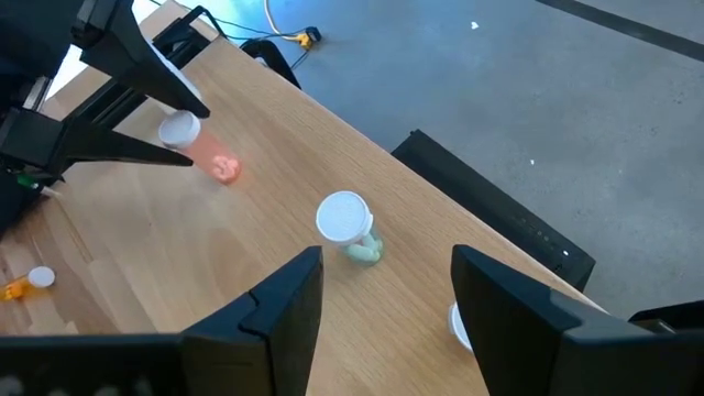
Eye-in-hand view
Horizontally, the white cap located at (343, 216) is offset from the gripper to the left.
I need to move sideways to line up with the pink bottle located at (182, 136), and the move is 14.0 cm to the left.
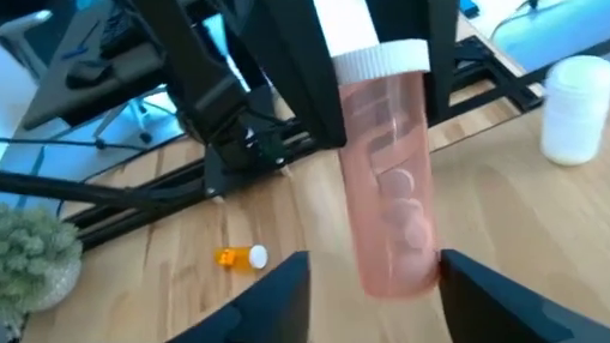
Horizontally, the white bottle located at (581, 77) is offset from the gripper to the right.
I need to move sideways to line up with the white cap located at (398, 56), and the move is 0.2 cm to the right.
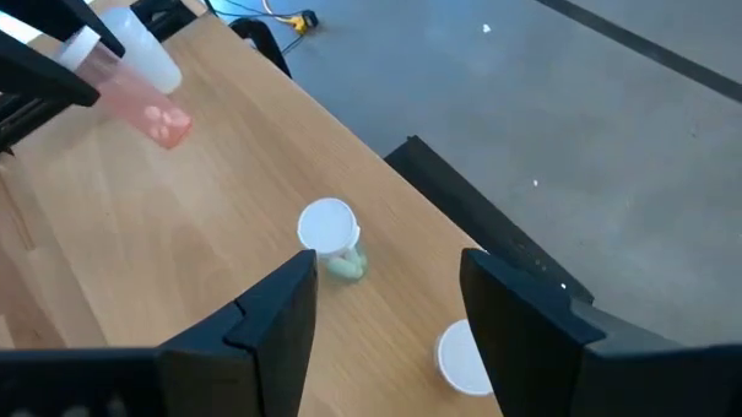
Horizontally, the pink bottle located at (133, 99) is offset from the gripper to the left.
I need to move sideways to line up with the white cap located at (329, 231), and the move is 2.3 cm to the left.
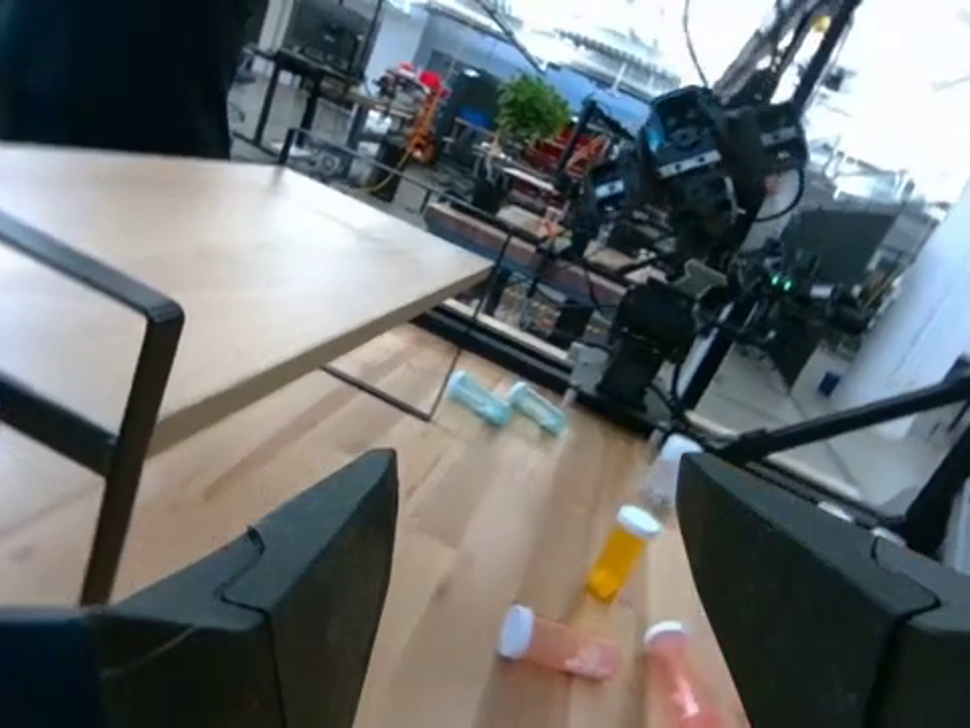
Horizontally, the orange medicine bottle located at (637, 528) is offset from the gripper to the right.
